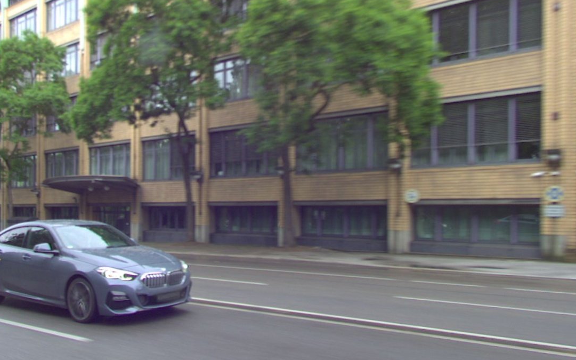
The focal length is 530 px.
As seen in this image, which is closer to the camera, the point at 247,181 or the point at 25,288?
the point at 25,288

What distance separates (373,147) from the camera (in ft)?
86.7

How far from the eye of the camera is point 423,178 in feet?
81.0

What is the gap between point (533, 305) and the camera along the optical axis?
385 inches

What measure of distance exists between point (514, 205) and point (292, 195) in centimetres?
996

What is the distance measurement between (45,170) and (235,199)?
20.0 m

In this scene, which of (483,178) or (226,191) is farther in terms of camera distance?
(226,191)

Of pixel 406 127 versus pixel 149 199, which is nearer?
pixel 406 127

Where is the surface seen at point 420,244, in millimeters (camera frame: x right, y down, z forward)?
(5753, 2793, 24956)

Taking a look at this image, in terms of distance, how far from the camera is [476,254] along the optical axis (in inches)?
930

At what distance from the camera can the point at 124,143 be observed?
117ft

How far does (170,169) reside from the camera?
109 feet

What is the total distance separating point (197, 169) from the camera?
31.4 m

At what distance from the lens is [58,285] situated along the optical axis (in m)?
7.29

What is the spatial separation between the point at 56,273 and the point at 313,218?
21.8 metres

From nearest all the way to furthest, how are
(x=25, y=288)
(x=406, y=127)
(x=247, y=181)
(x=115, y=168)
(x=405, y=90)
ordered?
(x=25, y=288), (x=405, y=90), (x=406, y=127), (x=247, y=181), (x=115, y=168)

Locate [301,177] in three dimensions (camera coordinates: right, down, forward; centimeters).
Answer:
(63, -13, 2788)

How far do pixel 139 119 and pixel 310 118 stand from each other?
13.7 meters

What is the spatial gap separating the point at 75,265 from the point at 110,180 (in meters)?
25.5

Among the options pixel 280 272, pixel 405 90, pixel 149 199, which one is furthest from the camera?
pixel 149 199

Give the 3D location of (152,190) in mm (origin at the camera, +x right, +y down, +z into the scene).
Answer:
(-8819, 644, 33748)

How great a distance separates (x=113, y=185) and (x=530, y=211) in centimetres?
2273

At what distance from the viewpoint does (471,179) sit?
23662mm
